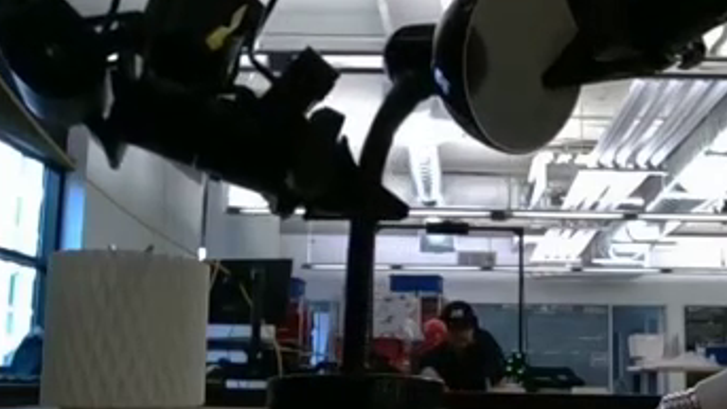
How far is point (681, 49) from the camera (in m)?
0.489
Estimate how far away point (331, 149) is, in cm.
43.4
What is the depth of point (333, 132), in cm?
43.4
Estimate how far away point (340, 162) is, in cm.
48.7
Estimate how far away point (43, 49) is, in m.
0.428
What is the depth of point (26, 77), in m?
0.428
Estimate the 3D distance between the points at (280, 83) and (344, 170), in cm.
7.4
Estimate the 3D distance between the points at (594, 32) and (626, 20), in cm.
2.5
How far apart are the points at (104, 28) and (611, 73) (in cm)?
33.4
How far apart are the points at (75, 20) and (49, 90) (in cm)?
4.7
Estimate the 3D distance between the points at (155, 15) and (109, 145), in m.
0.101
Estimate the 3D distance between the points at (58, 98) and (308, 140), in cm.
16.3
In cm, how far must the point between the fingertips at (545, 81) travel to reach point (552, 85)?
1.1
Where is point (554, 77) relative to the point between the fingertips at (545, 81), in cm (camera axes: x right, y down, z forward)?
0.5, 0.1, -1.3
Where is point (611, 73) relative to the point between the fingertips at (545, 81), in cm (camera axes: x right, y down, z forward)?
3.7, 1.6, -6.7
